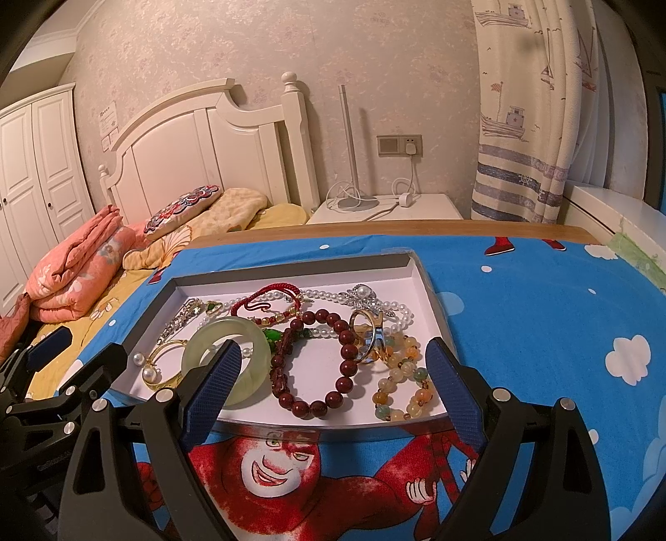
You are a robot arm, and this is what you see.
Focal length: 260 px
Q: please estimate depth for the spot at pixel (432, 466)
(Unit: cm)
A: 11.1 cm
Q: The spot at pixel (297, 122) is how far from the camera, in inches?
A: 33.2 in
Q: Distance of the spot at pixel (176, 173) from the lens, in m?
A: 1.075 m
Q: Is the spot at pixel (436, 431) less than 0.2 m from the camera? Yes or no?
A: yes
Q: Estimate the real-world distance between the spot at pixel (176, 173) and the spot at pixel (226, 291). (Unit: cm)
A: 118.6 cm
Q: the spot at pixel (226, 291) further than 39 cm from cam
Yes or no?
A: no
